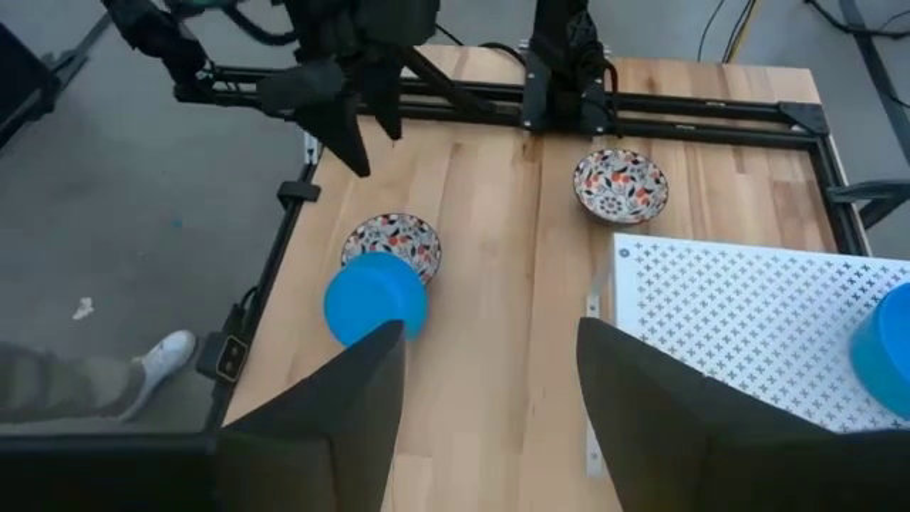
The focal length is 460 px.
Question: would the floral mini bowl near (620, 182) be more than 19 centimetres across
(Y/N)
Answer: N

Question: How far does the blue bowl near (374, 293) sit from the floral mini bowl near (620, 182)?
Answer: About 37.5 centimetres

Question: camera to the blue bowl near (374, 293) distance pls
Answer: About 49.0 centimetres

